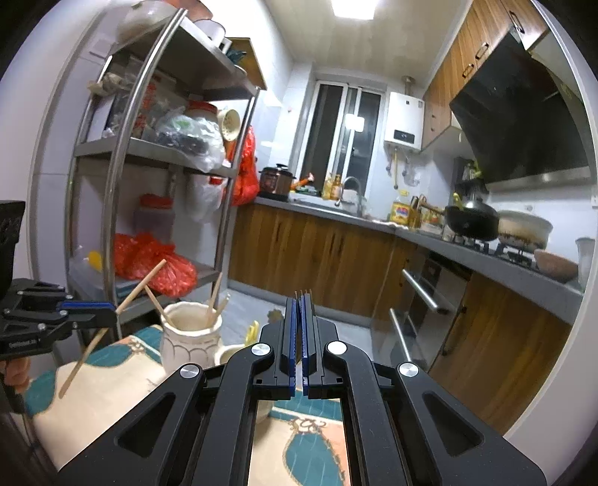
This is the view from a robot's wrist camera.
[INFO] the surface at (146, 203) depth (from camera): 0.77 metres
[INFO] depth reading for the surface at (180, 99): 0.80 metres
[INFO] depth at the surface at (307, 188): 2.21 metres
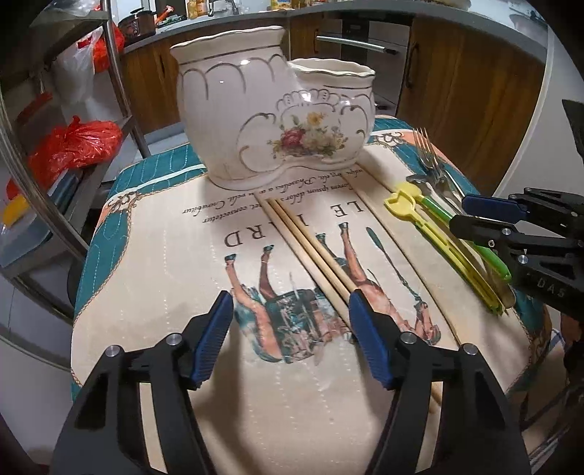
[INFO] the surface at (113, 147) depth (from camera): 0.38 metres
[INFO] depth reading for the surface at (327, 161): 0.20 metres
[INFO] depth at the surface at (284, 295): 0.13 metres
